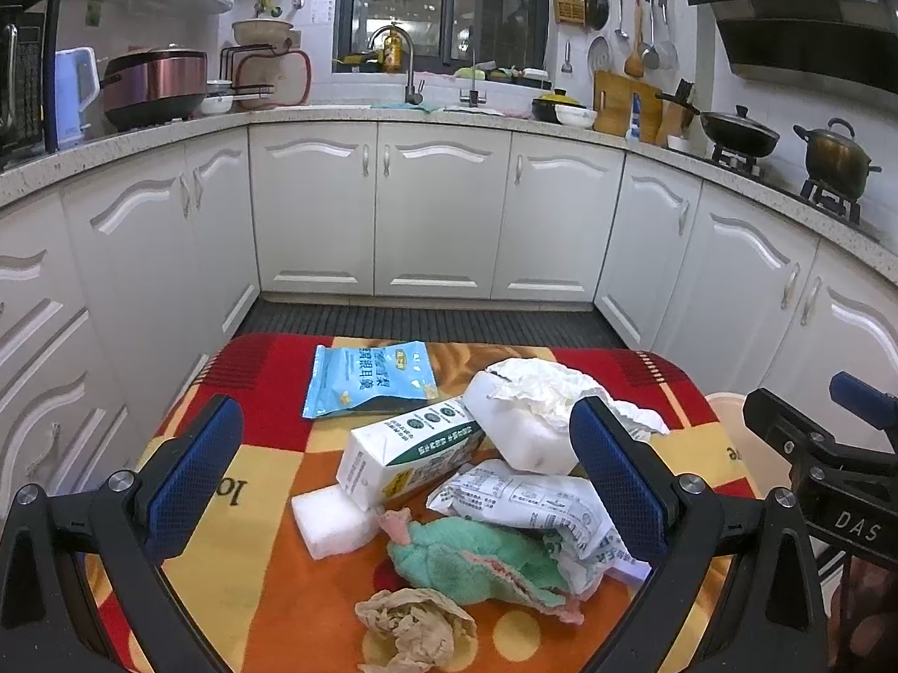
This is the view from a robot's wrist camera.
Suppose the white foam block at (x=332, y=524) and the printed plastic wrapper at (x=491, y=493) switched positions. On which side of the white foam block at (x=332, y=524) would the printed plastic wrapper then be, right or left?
left

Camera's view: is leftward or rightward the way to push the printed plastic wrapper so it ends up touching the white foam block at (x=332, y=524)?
leftward

